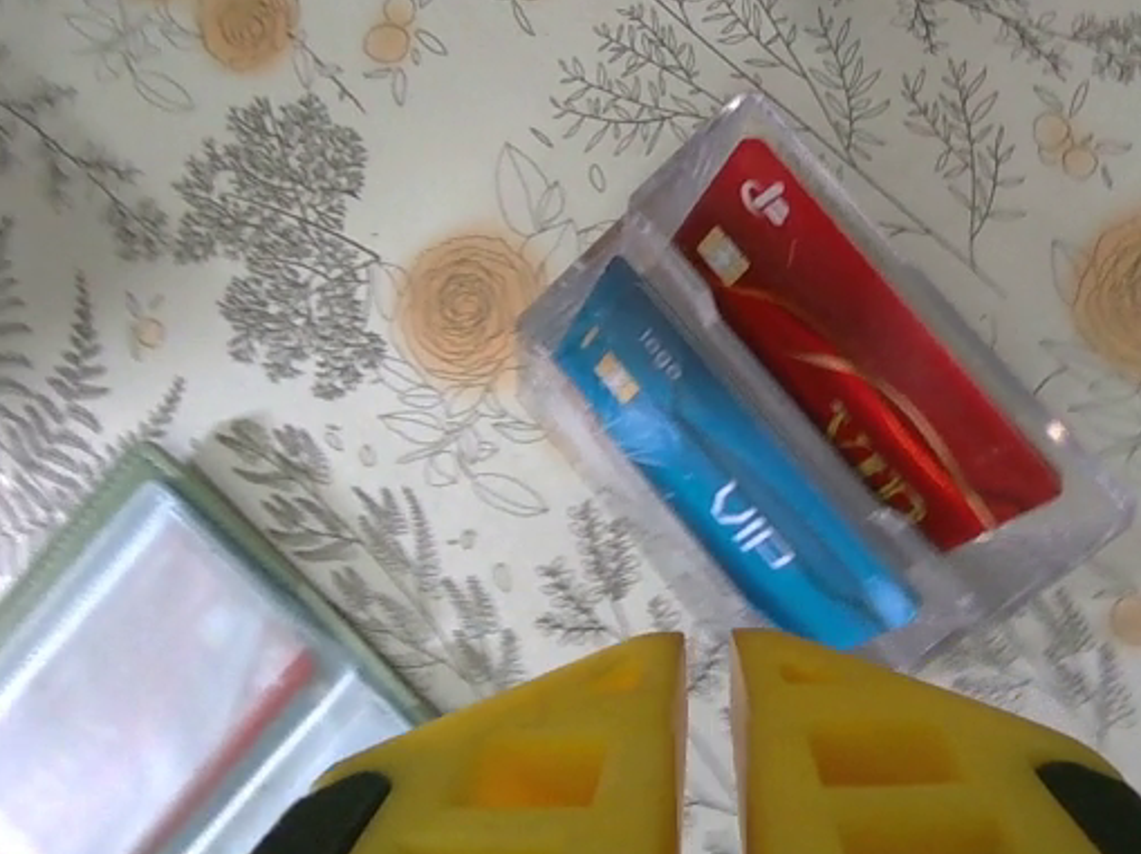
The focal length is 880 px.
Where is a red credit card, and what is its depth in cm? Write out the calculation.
Location: (799, 290)
Endpoints: (709, 189), (1001, 523)
Span in the image = √((1001 − 709)² + (523 − 189)²) = 444 px
Real span ≈ 8.5 cm
Distance from the camera = focal length × real span ÷ span in the image = 880 × 8.5 ÷ 444 = 16.8 cm
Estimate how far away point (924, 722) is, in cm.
7.0
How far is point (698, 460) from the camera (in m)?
0.186
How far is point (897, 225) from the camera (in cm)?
21.9
